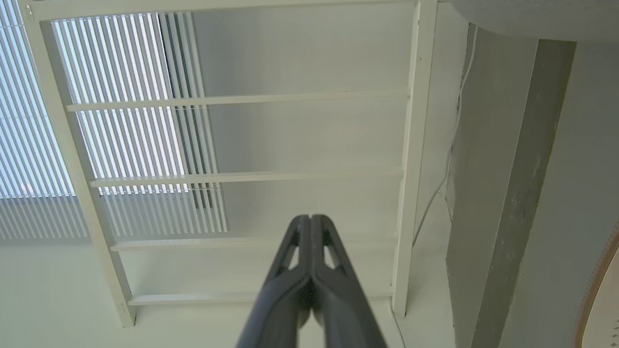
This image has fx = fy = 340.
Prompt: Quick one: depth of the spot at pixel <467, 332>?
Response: 93.5 cm

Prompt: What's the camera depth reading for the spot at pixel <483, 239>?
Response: 84.9 cm

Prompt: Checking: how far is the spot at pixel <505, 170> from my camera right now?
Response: 74.7 cm

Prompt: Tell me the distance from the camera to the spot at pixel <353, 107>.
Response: 106.0 cm

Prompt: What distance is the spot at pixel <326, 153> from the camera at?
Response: 112.2 cm

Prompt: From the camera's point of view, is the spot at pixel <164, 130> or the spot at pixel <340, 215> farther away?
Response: the spot at pixel <340, 215>

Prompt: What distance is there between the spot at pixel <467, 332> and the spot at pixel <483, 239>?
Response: 29.4 cm

